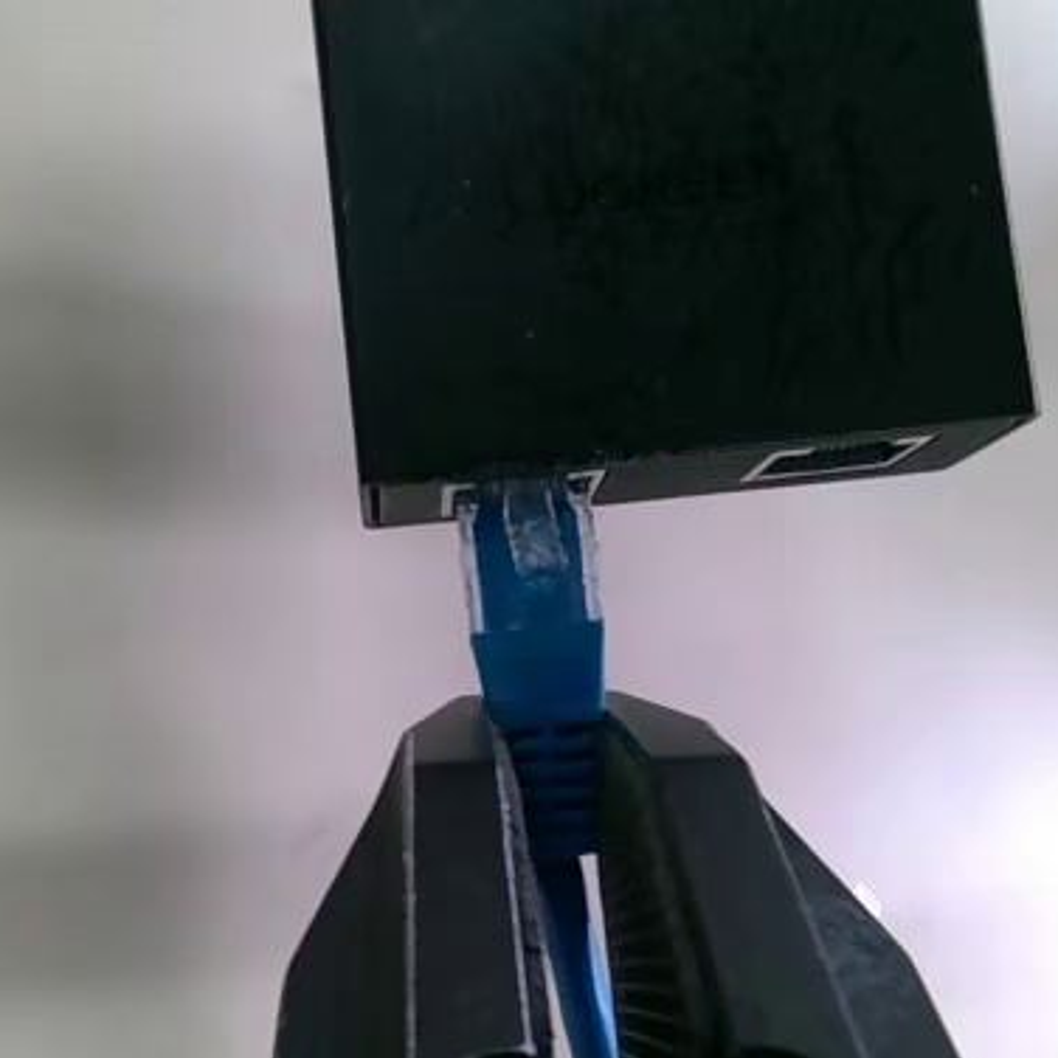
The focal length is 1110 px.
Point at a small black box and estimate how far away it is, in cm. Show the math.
Position in the image: (673, 246)
Opposite edges: (341, 264), (1002, 198)
Size in pixels = sqrt((1002 - 341)^2 + (264 - 198)^2) = 664 px
Actual size ≈ 4.9 cm
Depth = focal length * actual size / size in pixels = 1110 * 4.9 / 664 = 8.2 cm
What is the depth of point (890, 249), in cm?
8.1
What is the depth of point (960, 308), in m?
0.081
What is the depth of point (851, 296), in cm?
8.2
